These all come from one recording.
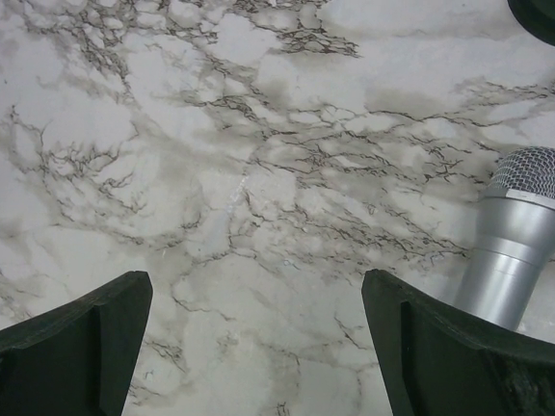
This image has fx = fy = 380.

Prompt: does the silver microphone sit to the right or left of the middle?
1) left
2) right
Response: 2) right

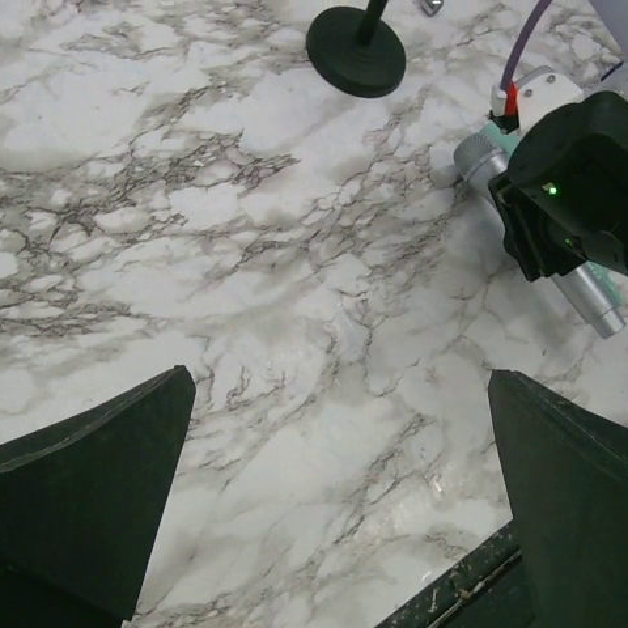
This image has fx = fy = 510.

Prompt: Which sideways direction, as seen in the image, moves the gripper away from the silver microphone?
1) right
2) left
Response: 2) left

